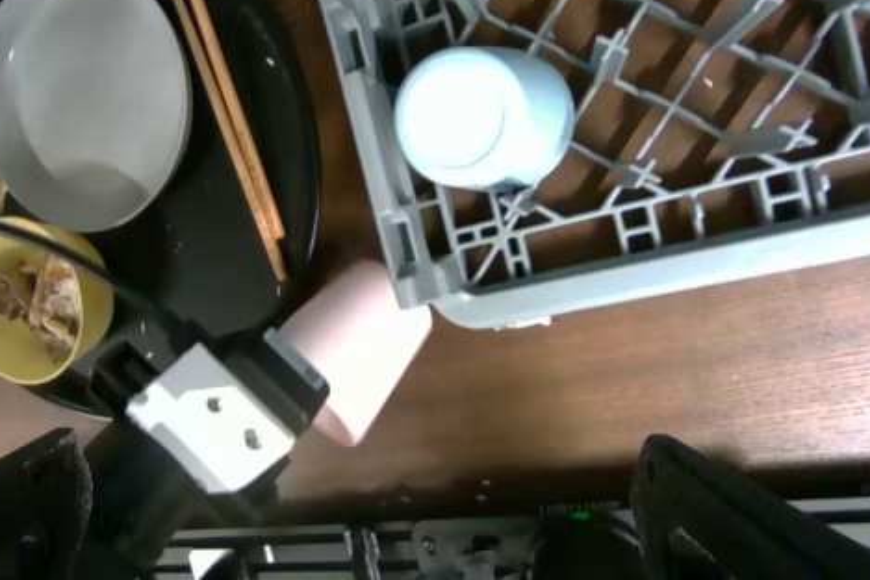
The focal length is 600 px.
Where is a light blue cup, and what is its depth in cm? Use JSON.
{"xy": [485, 115], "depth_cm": 24.1}
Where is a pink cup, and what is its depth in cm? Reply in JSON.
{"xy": [360, 347], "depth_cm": 30.6}
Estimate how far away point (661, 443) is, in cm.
8.8
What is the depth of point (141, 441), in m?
0.255
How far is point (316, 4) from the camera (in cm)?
37.6
